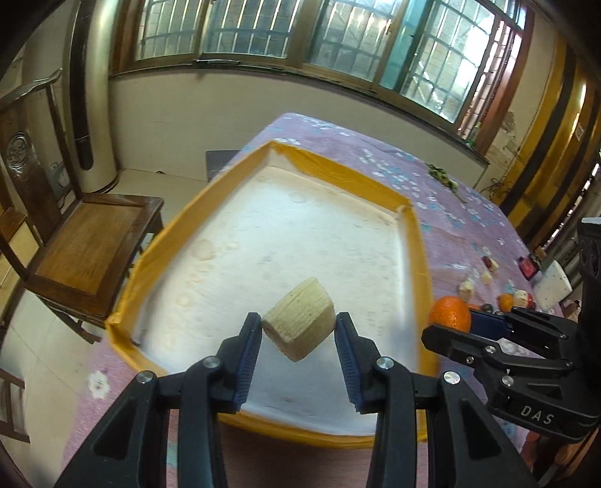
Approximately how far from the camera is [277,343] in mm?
104

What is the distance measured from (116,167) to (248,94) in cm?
119.5

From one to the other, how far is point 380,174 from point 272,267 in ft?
1.163

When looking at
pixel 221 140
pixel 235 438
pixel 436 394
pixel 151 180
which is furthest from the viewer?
pixel 151 180

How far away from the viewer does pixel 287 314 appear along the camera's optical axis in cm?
10.3

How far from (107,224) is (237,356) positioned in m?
0.699

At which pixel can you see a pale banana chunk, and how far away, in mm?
(299, 323), 101 mm

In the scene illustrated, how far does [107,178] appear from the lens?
1.210 metres

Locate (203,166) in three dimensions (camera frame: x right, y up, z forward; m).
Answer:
(-0.648, 0.635, 1.417)

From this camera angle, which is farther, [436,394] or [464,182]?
[464,182]

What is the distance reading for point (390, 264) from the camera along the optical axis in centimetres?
25.7

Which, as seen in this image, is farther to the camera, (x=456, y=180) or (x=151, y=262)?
(x=456, y=180)

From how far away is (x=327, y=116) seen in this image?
43.10 inches

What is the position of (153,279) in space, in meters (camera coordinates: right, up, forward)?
(-0.106, -0.016, 0.147)

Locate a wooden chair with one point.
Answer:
[94,240]

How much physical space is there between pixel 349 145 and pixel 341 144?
21 mm

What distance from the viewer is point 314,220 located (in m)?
0.269

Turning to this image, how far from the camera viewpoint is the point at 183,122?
3.833 feet

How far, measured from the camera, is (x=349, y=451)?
4.70 inches
